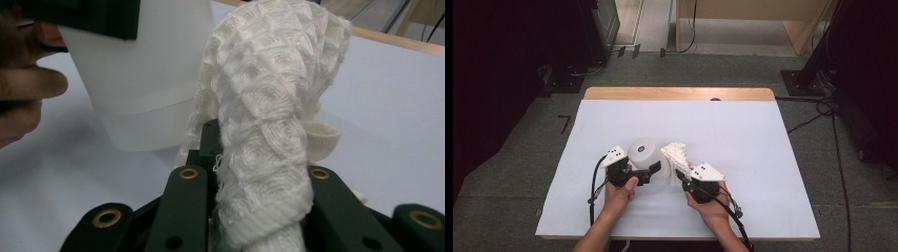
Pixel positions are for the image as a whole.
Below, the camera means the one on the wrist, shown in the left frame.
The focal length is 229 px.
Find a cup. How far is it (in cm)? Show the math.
Pixel: (142, 79)
Edges: (138, 26), (179, 144)
Size in the image = √((179 - 138)² + (144 - 26)²) = 125 px
True size ≈ 6.2 cm
Depth = focal length · true size / size in the image = 229 · 6.2 / 125 = 11.4 cm
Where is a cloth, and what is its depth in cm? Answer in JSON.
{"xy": [273, 95], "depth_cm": 6.6}
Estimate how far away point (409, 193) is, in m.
0.17
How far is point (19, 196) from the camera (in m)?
0.17
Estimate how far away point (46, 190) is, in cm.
17.8
